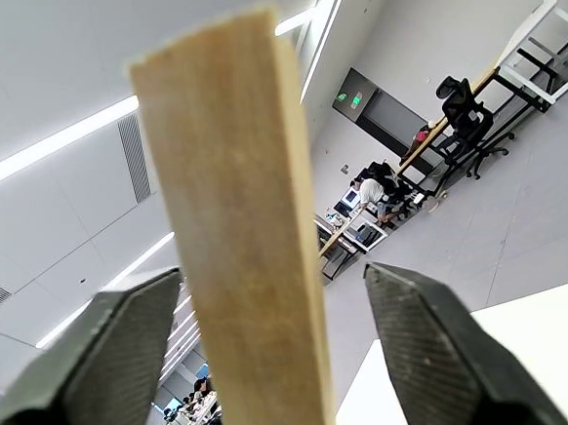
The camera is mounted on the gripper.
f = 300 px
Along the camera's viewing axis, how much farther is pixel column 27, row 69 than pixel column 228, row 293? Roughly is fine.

approx. 147 centimetres

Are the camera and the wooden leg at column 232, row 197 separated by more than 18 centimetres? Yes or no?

no

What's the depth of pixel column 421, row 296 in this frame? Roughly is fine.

approx. 7 centimetres

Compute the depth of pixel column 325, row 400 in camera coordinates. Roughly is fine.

approx. 8 centimetres

